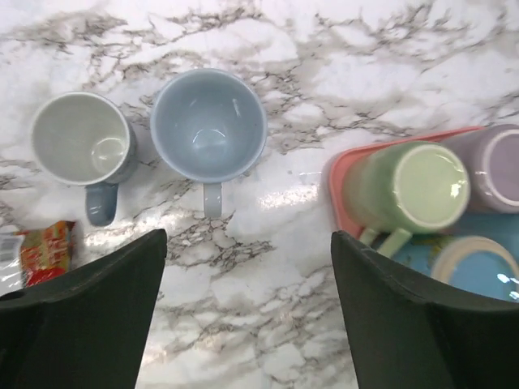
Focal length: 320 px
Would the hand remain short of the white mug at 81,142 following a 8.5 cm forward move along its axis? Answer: Yes.
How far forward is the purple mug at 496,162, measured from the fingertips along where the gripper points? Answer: Approximately 12.4 cm.
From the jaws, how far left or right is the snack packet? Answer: Looks like 18.3 cm left.
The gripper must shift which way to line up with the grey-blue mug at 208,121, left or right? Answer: It's left for the grey-blue mug at 208,121.
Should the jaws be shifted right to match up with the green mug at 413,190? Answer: Yes.
